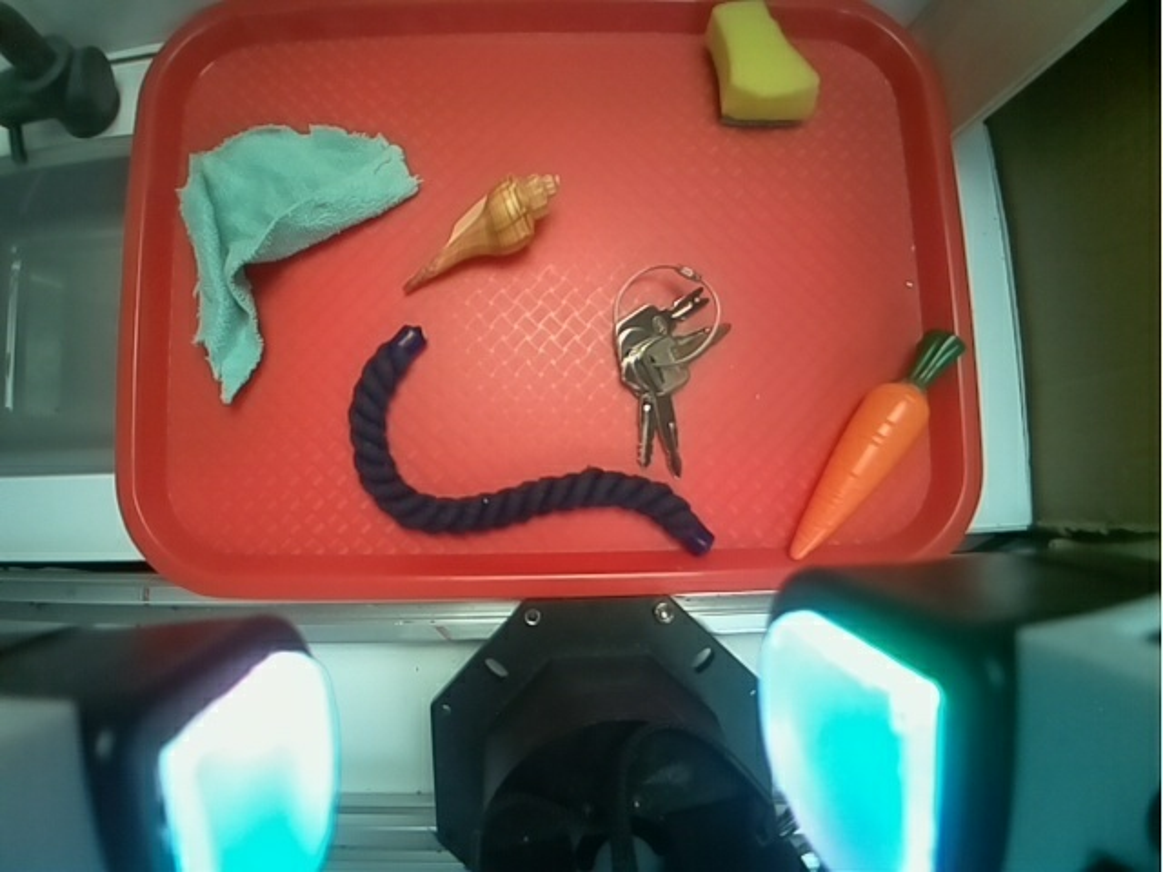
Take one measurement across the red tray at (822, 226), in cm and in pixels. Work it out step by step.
Actual span ≈ 41.6 cm
Opposite edges: (124, 299), (965, 299)
Span in the image = 965 − 124 = 841 px
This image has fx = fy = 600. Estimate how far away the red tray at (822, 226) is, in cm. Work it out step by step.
Distance = focal length × actual span ÷ span in the image = 600 × 41.6 ÷ 841 = 29.7 cm
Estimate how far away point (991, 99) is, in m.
0.28
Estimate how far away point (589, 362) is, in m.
0.29
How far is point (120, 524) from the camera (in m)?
0.29
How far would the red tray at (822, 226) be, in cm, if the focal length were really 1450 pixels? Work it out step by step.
Distance = focal length × actual span ÷ span in the image = 1450 × 41.6 ÷ 841 = 71.7 cm
